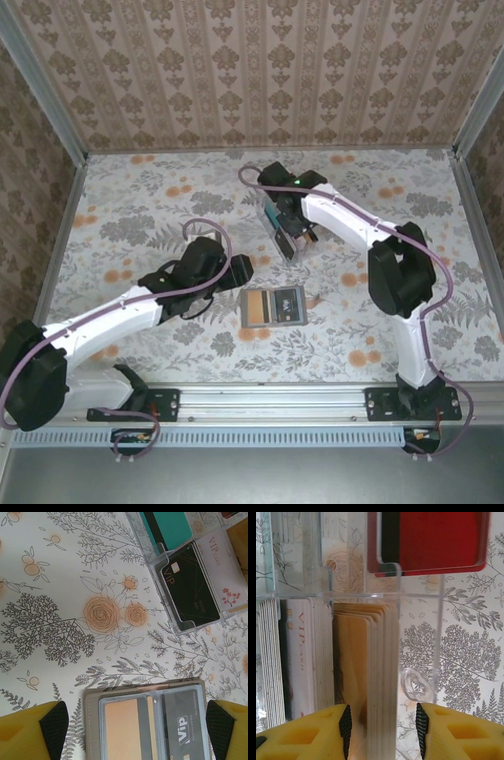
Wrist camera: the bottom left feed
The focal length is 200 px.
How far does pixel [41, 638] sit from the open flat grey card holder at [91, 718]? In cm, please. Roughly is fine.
9 cm
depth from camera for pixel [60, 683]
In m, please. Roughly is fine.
0.19 m
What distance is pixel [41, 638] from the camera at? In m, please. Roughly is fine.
0.18 m
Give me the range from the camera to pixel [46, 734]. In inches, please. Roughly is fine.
3 in
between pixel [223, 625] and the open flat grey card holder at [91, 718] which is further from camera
Pixel [223, 625]
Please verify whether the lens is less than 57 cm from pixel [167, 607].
Yes
